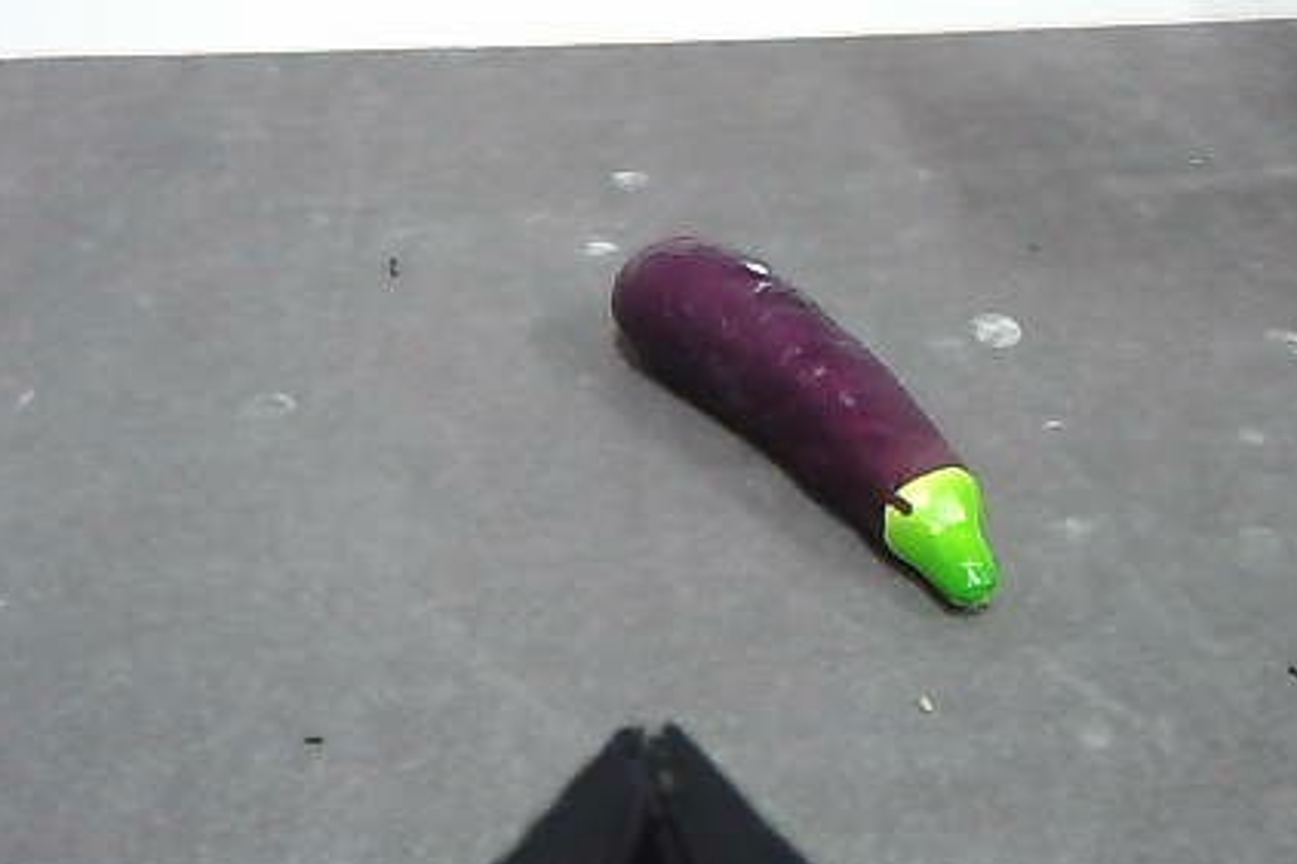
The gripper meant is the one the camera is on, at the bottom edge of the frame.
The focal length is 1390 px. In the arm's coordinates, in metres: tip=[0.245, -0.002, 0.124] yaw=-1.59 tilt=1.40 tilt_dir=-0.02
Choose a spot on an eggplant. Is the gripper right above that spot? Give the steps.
Eggplant: pixel (806, 404)
Where the gripper would land: below the image
Error right in the image ≈ 0.040 m
Error up in the image ≈ 0.236 m
Image right, in the arm's axes = (cos(yaw), sin(yaw)) = (cos(-1.59), sin(-1.59)) = (-0.019, -1.000)
Image up, in the arm's axes = (-sin(yaw), cos(yaw)) = (1.000, -0.019)
Move = error right × image right + error up × image up = 0.040 × (-0.019, -1.000) + 0.236 × (1.000, -0.019) = (0.235, -0.044) m
Target = tip + move = (0.245, -0.002) + (0.235, -0.044) = (0.480, -0.046) m
Distance to move = √(0.235² + (-0.044)²) = 0.239 m
Lined up (within 0.02 m)? 0.239 ≥ 0.02, so no
